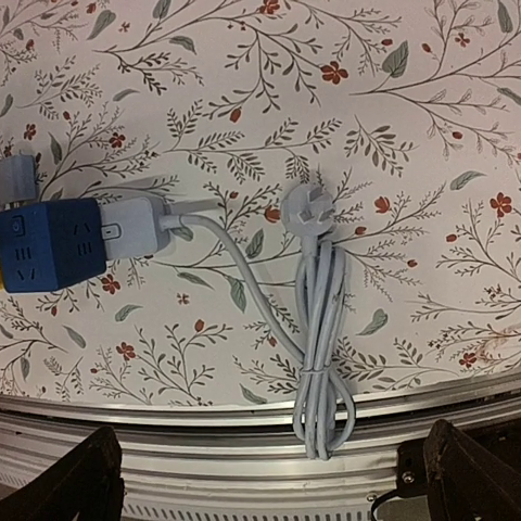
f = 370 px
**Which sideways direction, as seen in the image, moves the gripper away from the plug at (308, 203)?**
left

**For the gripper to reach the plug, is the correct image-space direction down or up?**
up

